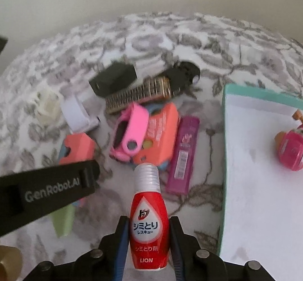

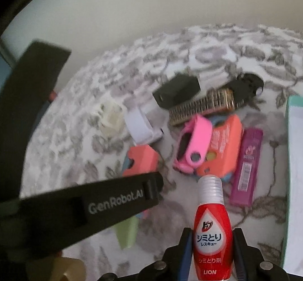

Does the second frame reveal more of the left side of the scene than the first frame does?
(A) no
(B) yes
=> (B) yes
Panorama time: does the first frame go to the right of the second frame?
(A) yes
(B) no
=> (A) yes
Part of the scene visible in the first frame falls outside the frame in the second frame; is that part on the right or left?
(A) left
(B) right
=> (B) right
